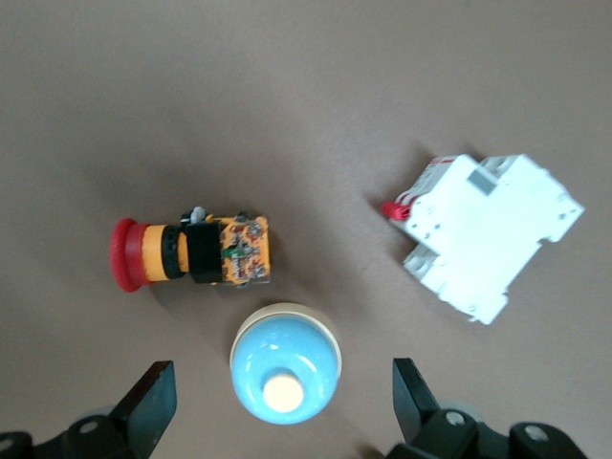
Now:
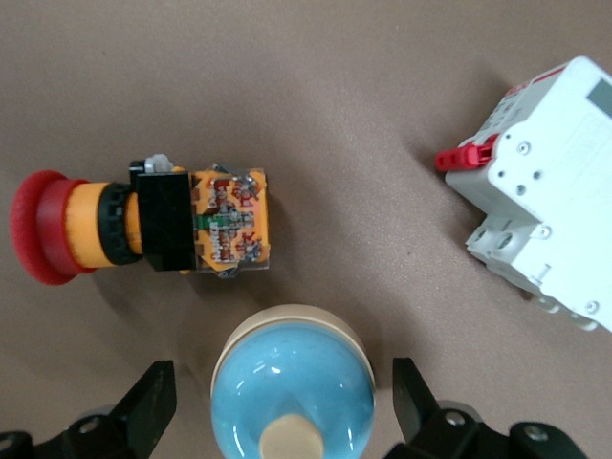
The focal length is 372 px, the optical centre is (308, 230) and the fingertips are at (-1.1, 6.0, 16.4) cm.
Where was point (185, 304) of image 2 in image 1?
[212, 303]
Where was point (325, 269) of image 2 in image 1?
[307, 279]
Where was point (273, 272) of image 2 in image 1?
[273, 282]
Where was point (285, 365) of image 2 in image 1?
[280, 343]
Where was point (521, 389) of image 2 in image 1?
[441, 360]
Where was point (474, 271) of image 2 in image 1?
[409, 280]
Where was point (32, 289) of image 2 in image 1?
[111, 294]
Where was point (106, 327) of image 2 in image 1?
[157, 318]
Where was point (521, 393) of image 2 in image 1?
[441, 363]
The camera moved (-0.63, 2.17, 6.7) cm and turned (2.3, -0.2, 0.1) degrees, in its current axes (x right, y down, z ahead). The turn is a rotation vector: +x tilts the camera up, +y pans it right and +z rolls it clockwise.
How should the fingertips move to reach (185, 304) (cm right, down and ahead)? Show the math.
Match in image 1: (212, 303)
Lens distortion: small
Without the rotation = (212, 303) rotated by (-2.3, 0.2, -0.1) degrees = (213, 319)
Shift in x = 213 − 185 = 28 px
Pixels from centre = 213 − 308 = -95 px
Depth = (focal length × move right − pixels from centre × move ahead) / shift = (372 × (-0.63) − (-95) × 6.7) / 28 = (-234.36 − (-636.5)) / 28 = 402.14 / 28 = 14.4 cm
Right of the camera = (x − centre x) × depth / focal length = (185 − 308) × 14.4 / 372 = -4.8 cm
Down from the camera = (y − centre y) × depth / focal length = (304 − 230) × 14.4 / 372 = 2.9 cm
From the fingertips = (right, down, depth) − fingertips = (-4.8, 2.9, 14.4) − (-1.1, 6.0, 16.4) = (-3.7, -3.1, -2.0) cm
Is that point where the fingertips would close? no
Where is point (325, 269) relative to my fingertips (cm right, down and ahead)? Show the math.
Match in image 1: (307, 279)
Lens distortion: small
Without the rotation = (307, 279) rotated by (-2.3, 0.2, -0.1) degrees = (308, 294)
Shift in y = 294 − 269 = 25 px
Pixels from centre = 294 − 230 = 64 px
Depth = (focal length × move down − pixels from centre × move ahead) / shift = (372 × 2.17 − 64 × 6.7) / 25 = (807.24 − 428.8) / 25 = 378.44 / 25 = 15.1 cm
Right of the camera = (x − centre x) × depth / focal length = (325 − 308) × 15.1 / 372 = 0.7 cm
Down from the camera = (y − centre y) × depth / focal length = (269 − 230) × 15.1 / 372 = 1.6 cm
From the fingertips = (right, down, depth) − fingertips = (0.7, 1.6, 15.1) − (-1.1, 6.0, 16.4) = (1.8, -4.4, -1.3) cm
Is that point where the fingertips would close? no
